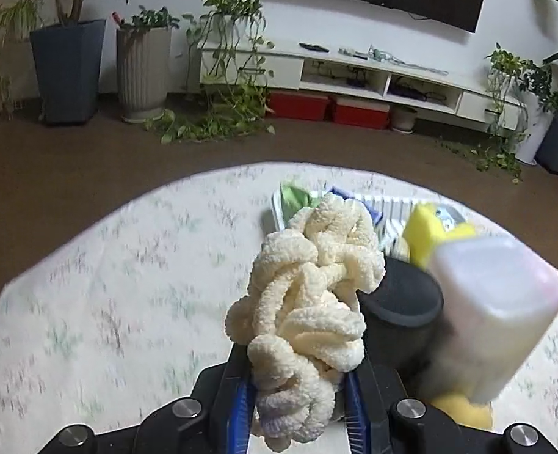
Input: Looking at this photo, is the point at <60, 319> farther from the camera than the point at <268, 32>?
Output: no
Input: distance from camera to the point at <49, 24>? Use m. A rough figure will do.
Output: The point at <49, 24> appears at a camera distance of 1.5 metres.
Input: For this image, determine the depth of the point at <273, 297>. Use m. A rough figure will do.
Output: Looking through the camera, the point at <273, 297> is about 0.1 metres away.
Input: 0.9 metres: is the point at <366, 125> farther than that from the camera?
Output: yes
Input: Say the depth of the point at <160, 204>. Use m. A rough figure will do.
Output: From the viewpoint of this photo, the point at <160, 204> is 0.5 metres away.
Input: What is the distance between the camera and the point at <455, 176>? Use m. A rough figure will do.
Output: From the lens, the point at <455, 176> is about 1.8 metres away.
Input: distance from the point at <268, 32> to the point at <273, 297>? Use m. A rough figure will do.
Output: Measured point to point, the point at <268, 32> and the point at <273, 297> are 2.2 metres apart.
